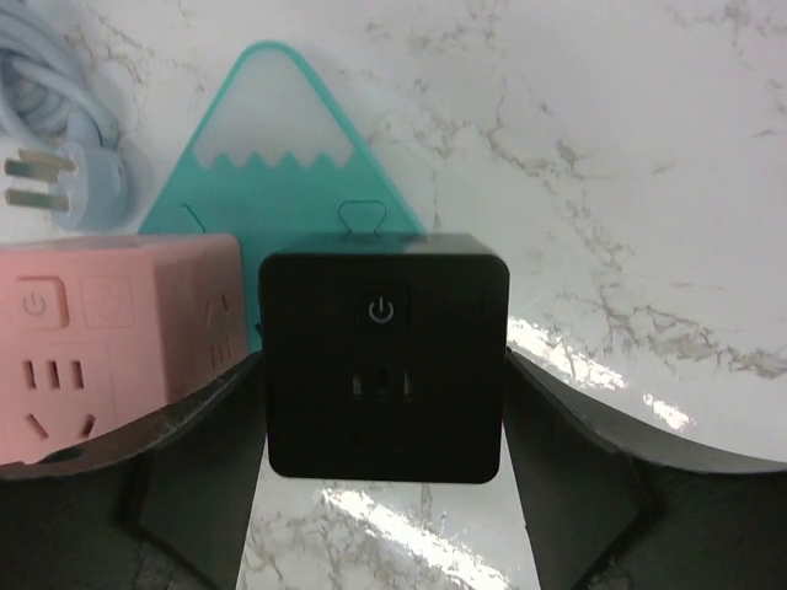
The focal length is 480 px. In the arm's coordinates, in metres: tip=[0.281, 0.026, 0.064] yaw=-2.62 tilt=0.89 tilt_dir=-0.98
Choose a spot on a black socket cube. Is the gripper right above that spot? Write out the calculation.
Black socket cube: at (384, 369)
Going straight down, the gripper lands at: (385, 363)
Offset right in the picture: about 0.002 m
Offset up in the picture: about 0.001 m
Picture right, in the arm's axes = (cos(yaw), sin(yaw)) = (cos(-2.62), sin(-2.62)) = (-0.867, -0.498)
Picture up, in the arm's axes = (-sin(yaw), cos(yaw)) = (0.498, -0.867)
Move = offset right * picture right + offset up * picture up = 0.002 * (-0.867, -0.498) + 0.001 * (0.498, -0.867) = (-0.001, -0.002) m
Target = tip + move = (0.281, 0.026) + (-0.001, -0.002) = (0.280, 0.024) m
Length of the move = sqrt((-0.001)^2 + (-0.002)^2) = 0.002 m
Lined up (within 0.02 m)? 0.002 < 0.02, so yes
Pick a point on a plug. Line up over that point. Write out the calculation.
Plug: at (49, 178)
Going straight down, the gripper lands at: (385, 363)
Offset right in the picture: about -0.137 m
Offset up in the picture: about 0.071 m
Picture right, in the arm's axes = (cos(yaw), sin(yaw)) = (cos(-2.62), sin(-2.62)) = (-0.867, -0.498)
Picture up, in the arm's axes = (-sin(yaw), cos(yaw)) = (0.498, -0.867)
Move = offset right * picture right + offset up * picture up = -0.137 * (-0.867, -0.498) + 0.071 * (0.498, -0.867) = (0.154, 0.007) m
Target = tip + move = (0.281, 0.026) + (0.154, 0.007) = (0.435, 0.033) m
Length of the move = sqrt(0.154^2 + 0.007^2) = 0.154 m
Lined up before moving (within 0.02 m)? 0.154 >= 0.02, so no
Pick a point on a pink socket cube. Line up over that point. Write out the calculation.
Pink socket cube: at (111, 332)
Going straight down, the gripper lands at: (385, 363)
Offset right in the picture: about -0.067 m
Offset up in the picture: about 0.011 m
Picture right, in the arm's axes = (cos(yaw), sin(yaw)) = (cos(-2.62), sin(-2.62)) = (-0.867, -0.498)
Picture up, in the arm's axes = (-sin(yaw), cos(yaw)) = (0.498, -0.867)
Move = offset right * picture right + offset up * picture up = -0.067 * (-0.867, -0.498) + 0.011 * (0.498, -0.867) = (0.064, 0.024) m
Target = tip + move = (0.281, 0.026) + (0.064, 0.024) = (0.345, 0.050) m
Length of the move = sqrt(0.064^2 + 0.024^2) = 0.068 m
Lined up before moving (within 0.02 m)? 0.068 >= 0.02, so no
